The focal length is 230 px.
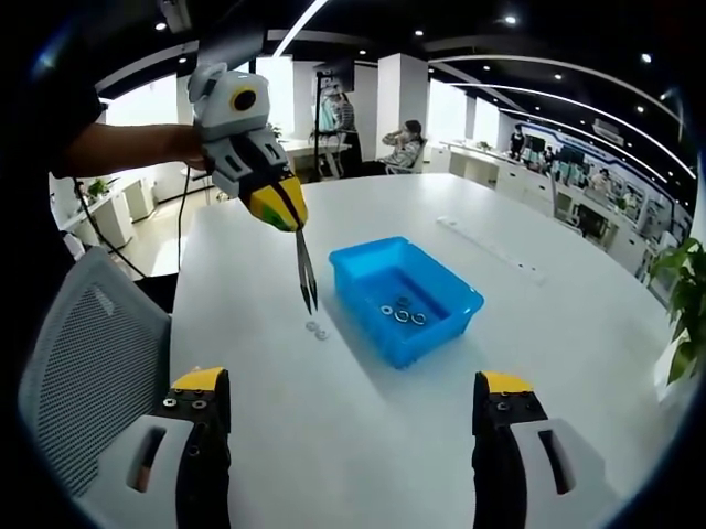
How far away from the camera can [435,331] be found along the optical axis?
197 mm

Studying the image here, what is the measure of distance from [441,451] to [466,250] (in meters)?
0.369

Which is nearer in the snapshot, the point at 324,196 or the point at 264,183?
the point at 264,183

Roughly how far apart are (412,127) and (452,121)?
3389 mm

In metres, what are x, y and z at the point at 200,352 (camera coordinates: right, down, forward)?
(-0.181, 0.097, 0.218)

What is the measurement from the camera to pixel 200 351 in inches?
8.61

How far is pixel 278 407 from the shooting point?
0.179m

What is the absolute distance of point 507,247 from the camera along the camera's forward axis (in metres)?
0.445

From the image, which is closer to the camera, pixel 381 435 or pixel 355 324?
pixel 381 435

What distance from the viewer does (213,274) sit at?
340mm

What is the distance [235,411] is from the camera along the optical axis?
168mm

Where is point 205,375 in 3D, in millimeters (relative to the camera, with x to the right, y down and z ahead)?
(-72, 52, 88)

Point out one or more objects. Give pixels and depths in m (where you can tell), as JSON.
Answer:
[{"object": "tweezers", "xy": [305, 271]}, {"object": "container", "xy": [426, 343], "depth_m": 0.204}]

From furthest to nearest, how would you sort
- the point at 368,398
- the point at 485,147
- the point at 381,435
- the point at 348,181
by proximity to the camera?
1. the point at 485,147
2. the point at 348,181
3. the point at 368,398
4. the point at 381,435

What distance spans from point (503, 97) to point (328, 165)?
5.389 meters

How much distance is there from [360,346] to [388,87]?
458.8 centimetres

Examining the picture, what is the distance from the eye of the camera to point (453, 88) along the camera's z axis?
366.8cm

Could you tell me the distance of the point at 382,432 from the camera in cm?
16.4
